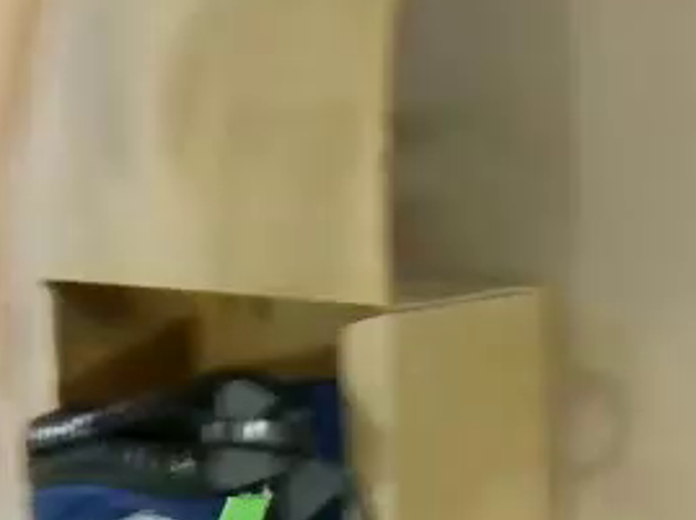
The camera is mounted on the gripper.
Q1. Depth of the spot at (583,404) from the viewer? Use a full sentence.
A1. In camera coordinates, the spot at (583,404) has a depth of 33.1 cm.

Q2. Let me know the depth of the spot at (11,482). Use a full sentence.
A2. The distance from the camera to the spot at (11,482) comes out to 72.9 cm.

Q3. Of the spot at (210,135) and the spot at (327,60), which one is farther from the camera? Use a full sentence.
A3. Between the spot at (327,60) and the spot at (210,135), the greater distance from the camera belongs to the spot at (210,135).

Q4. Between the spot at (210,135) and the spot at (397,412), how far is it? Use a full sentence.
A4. The distance from the spot at (397,412) to the spot at (210,135) is 13.0 cm.

